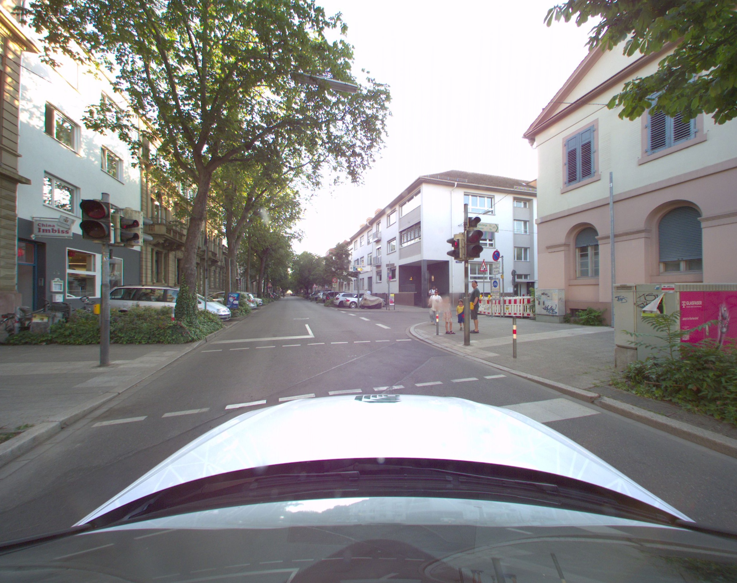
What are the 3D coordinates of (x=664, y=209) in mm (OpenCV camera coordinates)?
(9136, -2480, 8665)

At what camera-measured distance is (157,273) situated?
2024cm

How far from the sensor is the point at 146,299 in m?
11.7

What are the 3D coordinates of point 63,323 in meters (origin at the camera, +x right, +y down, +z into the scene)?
(-8.37, 0.89, 7.43)

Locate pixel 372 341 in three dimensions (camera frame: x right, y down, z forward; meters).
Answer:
(-0.03, 1.55, 8.43)

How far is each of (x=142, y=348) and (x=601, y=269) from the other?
14.9 metres

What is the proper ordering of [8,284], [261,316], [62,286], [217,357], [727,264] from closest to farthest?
[217,357], [727,264], [8,284], [62,286], [261,316]

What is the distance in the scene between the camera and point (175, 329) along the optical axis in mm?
7939

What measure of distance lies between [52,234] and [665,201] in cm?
2125

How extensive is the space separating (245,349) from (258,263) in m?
37.2

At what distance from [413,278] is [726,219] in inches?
872

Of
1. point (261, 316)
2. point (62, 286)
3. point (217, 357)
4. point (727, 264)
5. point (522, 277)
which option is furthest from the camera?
point (522, 277)

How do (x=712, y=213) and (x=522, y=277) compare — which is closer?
(x=712, y=213)

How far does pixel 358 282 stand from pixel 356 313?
2638 centimetres

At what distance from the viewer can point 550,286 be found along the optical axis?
39.7ft

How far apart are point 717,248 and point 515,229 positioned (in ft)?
66.5

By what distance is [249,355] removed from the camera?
6656mm

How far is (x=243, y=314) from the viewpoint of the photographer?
52.3ft

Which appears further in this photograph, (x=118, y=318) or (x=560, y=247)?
(x=560, y=247)

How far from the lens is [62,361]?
566 cm

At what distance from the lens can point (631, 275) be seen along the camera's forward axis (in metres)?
9.28

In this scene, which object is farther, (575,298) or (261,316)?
(261,316)

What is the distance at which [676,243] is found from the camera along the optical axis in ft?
28.0
